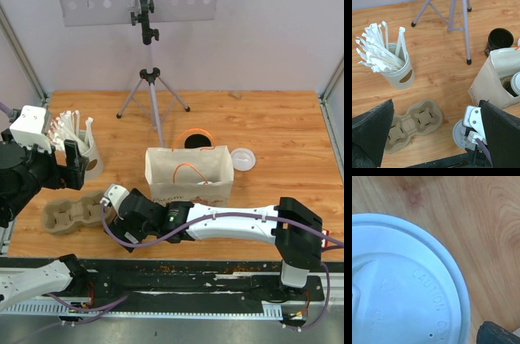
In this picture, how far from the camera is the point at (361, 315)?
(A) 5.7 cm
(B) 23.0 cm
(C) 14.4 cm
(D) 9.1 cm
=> C
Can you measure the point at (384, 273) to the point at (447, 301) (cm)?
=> 2.8 cm
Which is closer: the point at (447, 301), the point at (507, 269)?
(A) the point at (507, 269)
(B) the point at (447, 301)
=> B
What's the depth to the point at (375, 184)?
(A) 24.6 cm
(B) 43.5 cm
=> A
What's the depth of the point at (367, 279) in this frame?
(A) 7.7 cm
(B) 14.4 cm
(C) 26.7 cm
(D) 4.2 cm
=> B
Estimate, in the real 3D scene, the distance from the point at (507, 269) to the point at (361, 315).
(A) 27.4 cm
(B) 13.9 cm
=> B
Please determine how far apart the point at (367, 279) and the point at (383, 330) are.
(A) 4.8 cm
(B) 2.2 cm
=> B
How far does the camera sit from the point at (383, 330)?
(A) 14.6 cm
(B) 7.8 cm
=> A
